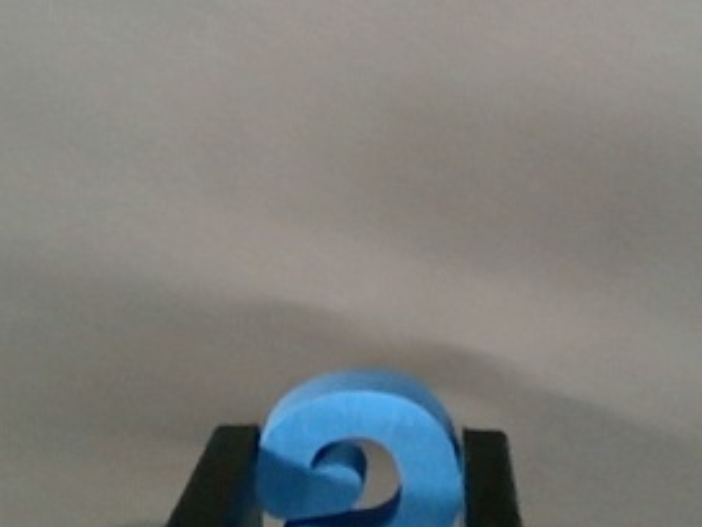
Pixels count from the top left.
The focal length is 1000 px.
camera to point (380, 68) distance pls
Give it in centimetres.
It's 17.6 centimetres away.
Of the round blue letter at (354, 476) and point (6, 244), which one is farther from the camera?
Point (6, 244), it's more distant.
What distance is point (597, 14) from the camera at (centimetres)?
17.0 centimetres from the camera.
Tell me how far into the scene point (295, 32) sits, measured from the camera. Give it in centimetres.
Point (295, 32) sits about 17.5 centimetres away.
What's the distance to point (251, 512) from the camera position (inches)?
Roughly 6.4 inches from the viewpoint.
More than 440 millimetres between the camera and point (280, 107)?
Nope
